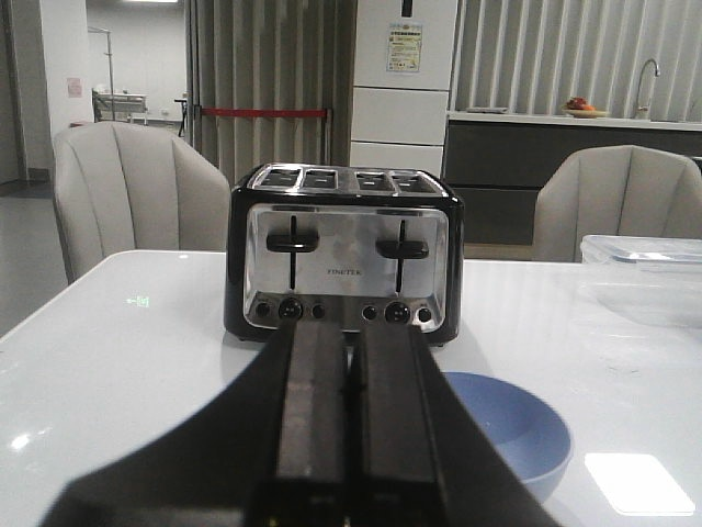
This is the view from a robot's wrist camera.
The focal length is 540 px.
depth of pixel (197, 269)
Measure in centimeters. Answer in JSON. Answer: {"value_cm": 84.0}
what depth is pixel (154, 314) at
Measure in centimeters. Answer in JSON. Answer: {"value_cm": 66.7}
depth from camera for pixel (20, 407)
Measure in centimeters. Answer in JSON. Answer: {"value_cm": 46.5}
